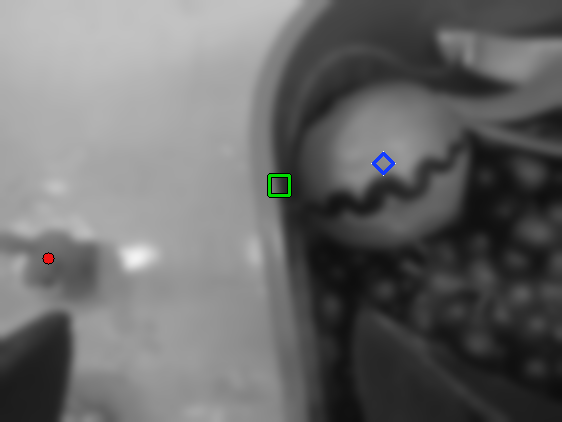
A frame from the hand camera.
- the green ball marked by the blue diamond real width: 76 mm
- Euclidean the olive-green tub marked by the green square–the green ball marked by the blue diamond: 53 mm
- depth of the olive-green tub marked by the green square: 230 mm
